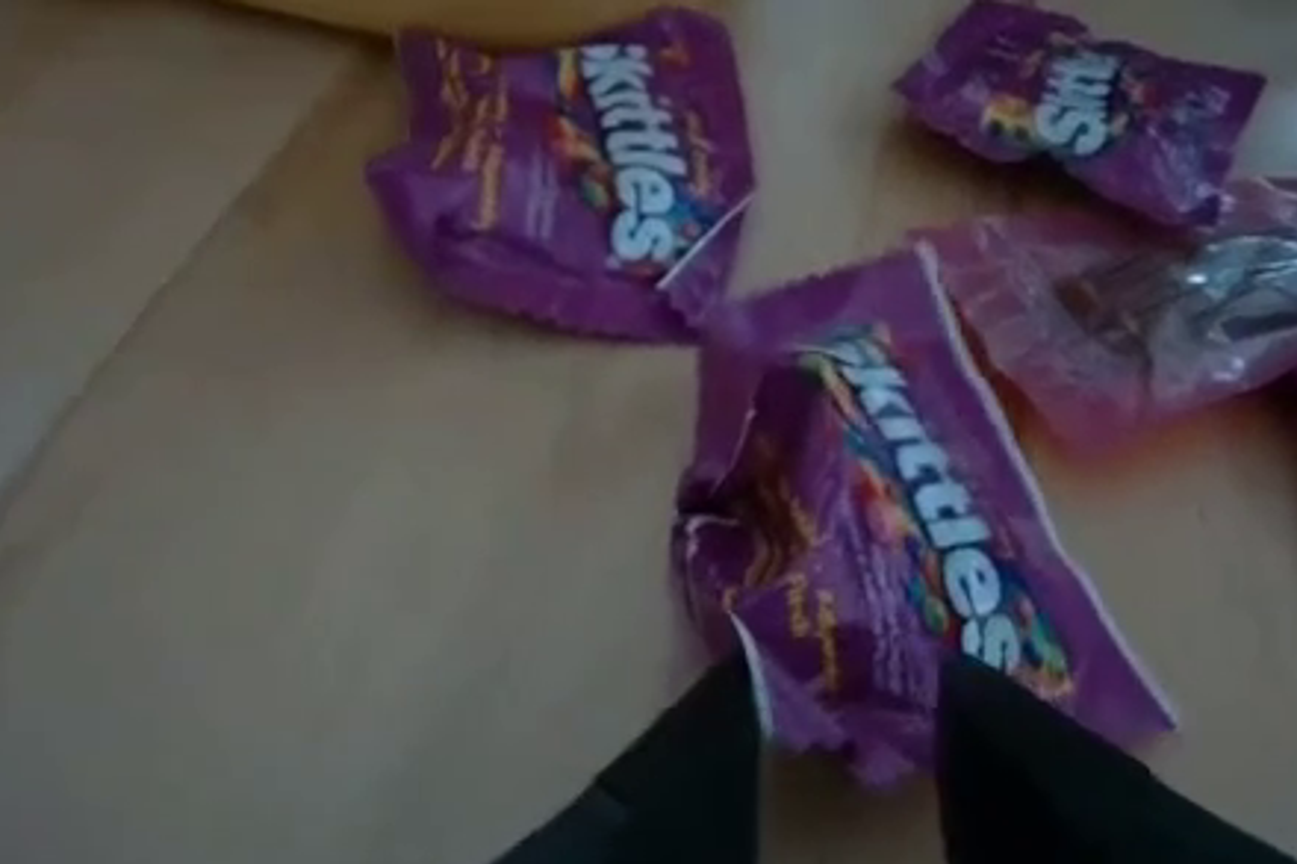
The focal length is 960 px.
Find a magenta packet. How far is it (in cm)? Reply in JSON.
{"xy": [564, 178], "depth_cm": 15.4}
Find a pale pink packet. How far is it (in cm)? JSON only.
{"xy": [1133, 319], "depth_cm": 16.5}
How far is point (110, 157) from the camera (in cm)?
16.0
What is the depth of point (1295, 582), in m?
0.146
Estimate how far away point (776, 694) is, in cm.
10.2
